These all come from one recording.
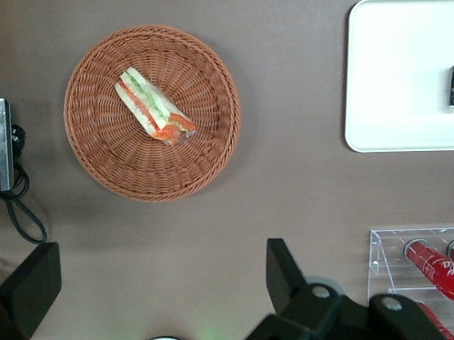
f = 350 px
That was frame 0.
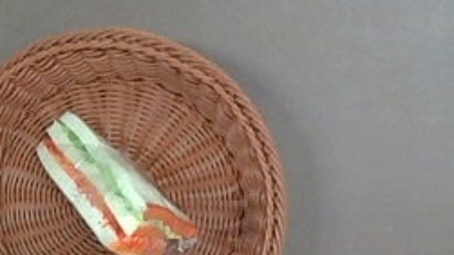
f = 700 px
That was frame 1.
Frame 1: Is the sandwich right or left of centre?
left
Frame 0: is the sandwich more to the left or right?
left
